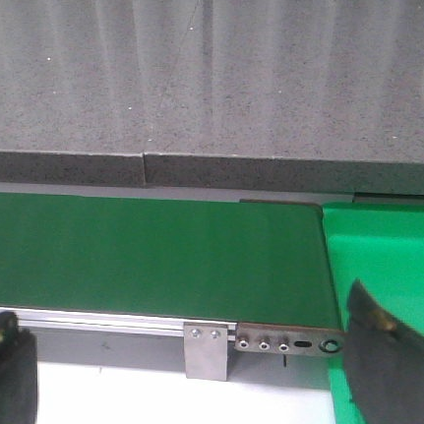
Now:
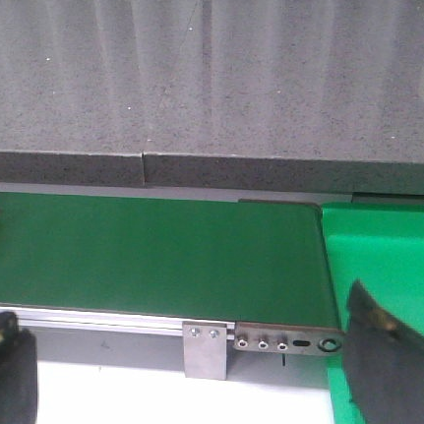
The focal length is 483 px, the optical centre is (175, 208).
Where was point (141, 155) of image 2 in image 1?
[141, 155]
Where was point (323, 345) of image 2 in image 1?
[324, 346]
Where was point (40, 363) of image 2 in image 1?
[41, 364]
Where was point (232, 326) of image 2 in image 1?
[233, 326]
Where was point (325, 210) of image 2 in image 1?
[326, 210]
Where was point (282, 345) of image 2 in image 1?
[284, 346]
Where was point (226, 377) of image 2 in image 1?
[227, 378]
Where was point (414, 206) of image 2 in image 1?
[415, 206]
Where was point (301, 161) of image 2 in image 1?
[302, 161]
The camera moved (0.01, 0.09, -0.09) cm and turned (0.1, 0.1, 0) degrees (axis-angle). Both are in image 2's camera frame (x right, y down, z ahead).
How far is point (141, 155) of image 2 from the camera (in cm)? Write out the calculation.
Match in image 1: (141, 155)
Lens distortion: small
With the camera's turn undone = (141, 155) rotated by (-0.1, -0.1, 0) degrees = (140, 156)
Shift in x = 140 - 141 = -1 px, too small to triangulate
Depth by eye ≈ 51.0 cm
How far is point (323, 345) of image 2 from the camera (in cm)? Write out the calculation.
Match in image 1: (324, 346)
Lens distortion: small
With the camera's turn undone = (324, 346) rotated by (-0.1, -0.1, 0) degrees = (323, 347)
Shift in y = 347 - 345 = 2 px, too small to triangulate
Depth by eye ≈ 35.5 cm
